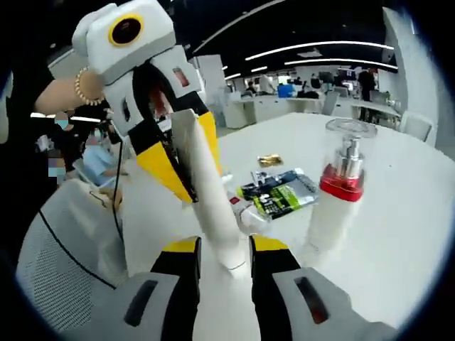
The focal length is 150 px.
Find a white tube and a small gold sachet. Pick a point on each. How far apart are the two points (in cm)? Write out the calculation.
White tube: pixel (206, 185), depth ≈ 9.3 cm
Small gold sachet: pixel (270, 160), depth ≈ 41.3 cm
Gap across the image ≈ 14.5 cm
Depth gap = 41.3 - 9.3 = 32.0 cm
Straight-line distance = sqrt(gap across the image^2 + depth gap^2) = sqrt(14.5^2 + 32.0^2) = 35.1 cm
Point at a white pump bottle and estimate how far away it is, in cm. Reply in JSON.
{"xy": [340, 192], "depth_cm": 8.2}
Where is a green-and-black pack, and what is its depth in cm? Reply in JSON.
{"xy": [281, 192], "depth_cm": 28.0}
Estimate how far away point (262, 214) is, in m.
0.223
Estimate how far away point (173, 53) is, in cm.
10.2
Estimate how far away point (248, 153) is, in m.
0.496
